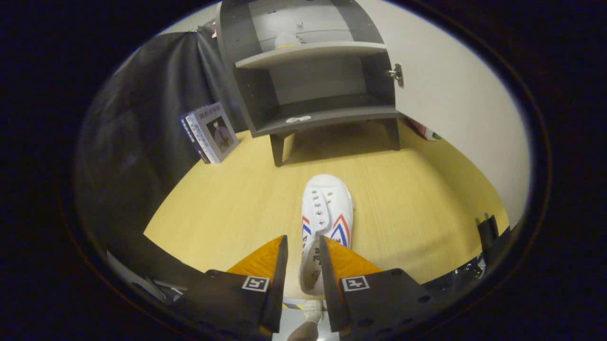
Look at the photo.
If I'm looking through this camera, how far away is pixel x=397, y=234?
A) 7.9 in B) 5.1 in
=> A) 7.9 in
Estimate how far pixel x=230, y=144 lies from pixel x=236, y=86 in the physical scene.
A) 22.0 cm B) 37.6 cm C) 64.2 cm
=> B) 37.6 cm
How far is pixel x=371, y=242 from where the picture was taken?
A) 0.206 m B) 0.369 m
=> A) 0.206 m
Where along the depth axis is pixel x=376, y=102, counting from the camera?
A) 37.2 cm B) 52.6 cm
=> A) 37.2 cm
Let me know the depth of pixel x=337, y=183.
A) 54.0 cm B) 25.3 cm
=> B) 25.3 cm
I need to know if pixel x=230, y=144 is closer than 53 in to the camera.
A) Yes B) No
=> A) Yes
